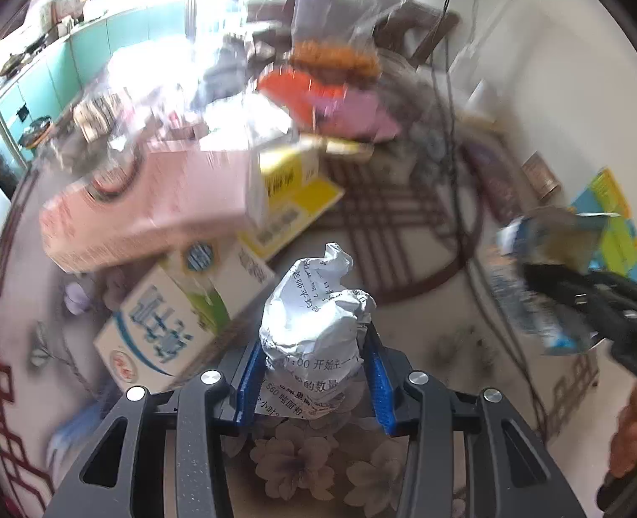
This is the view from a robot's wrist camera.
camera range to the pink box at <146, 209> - 104 millimetres.
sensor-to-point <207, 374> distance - 74 millimetres.
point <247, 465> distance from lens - 122 millimetres.
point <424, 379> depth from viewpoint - 74 millimetres.
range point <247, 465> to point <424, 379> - 132 millimetres.
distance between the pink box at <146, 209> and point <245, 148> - 58 millimetres.
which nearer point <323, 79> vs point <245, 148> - Point <245, 148>.
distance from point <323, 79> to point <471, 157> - 259 millimetres.
